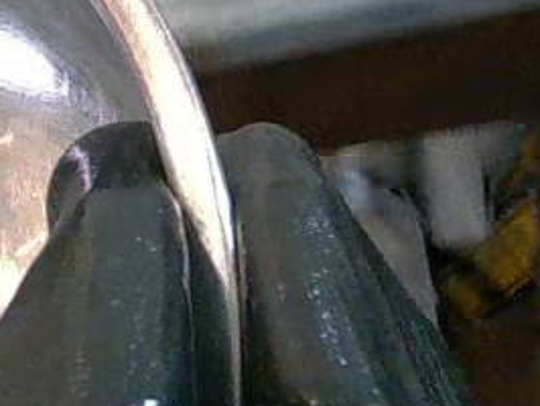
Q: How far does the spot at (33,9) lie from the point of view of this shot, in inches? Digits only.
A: 5
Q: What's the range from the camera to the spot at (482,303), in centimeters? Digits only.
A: 94
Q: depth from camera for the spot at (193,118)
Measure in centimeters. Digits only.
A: 8
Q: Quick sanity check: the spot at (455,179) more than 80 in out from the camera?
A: No
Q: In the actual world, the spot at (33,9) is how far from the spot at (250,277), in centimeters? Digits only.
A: 7
